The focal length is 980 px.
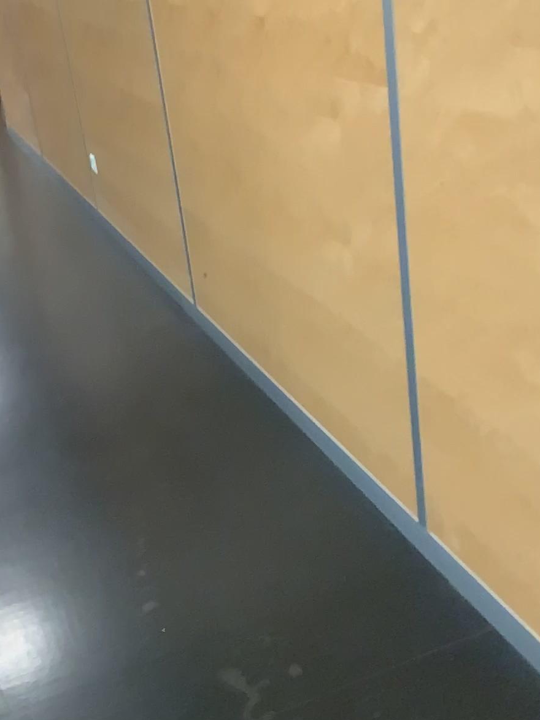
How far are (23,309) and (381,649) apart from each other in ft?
8.06

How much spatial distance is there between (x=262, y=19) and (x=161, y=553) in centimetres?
132

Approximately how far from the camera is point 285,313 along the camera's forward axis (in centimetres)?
275

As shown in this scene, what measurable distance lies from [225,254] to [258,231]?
35cm

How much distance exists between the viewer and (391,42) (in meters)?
1.81

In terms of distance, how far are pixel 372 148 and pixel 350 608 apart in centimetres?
98

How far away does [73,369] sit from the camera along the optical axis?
3.42 m

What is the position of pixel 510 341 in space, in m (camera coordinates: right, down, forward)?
(0.41, -0.03, 1.71)

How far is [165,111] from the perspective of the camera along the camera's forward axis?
3320 millimetres

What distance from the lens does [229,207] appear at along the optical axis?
295cm

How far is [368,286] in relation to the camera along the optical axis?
7.23 feet

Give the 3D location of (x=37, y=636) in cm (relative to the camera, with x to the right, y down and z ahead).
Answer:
(-51, 60, 217)

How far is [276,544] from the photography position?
2.39 metres

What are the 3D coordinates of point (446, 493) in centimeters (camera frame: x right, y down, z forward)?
(37, 28, 210)

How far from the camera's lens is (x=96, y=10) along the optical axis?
3.88 m

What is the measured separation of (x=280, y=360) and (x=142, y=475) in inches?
20.8

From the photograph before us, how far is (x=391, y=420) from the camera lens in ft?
7.48
